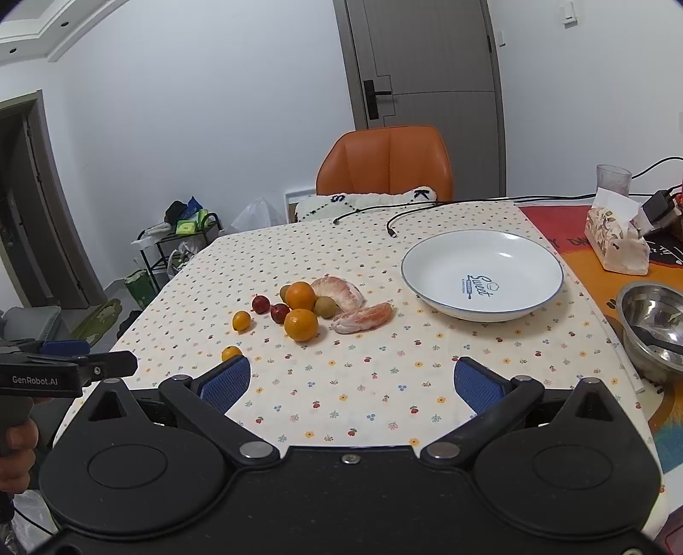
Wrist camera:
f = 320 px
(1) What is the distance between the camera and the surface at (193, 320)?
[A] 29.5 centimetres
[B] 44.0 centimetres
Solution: [B] 44.0 centimetres
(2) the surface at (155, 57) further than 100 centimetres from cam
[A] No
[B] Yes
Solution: [B] Yes
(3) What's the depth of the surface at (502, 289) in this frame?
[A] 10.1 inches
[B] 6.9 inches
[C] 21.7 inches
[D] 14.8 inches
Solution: [D] 14.8 inches
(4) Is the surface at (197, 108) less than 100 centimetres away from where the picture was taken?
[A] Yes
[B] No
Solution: [B] No
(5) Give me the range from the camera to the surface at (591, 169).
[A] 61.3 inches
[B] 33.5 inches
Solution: [B] 33.5 inches
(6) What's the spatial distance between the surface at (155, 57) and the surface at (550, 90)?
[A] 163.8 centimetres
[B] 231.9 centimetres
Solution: [B] 231.9 centimetres
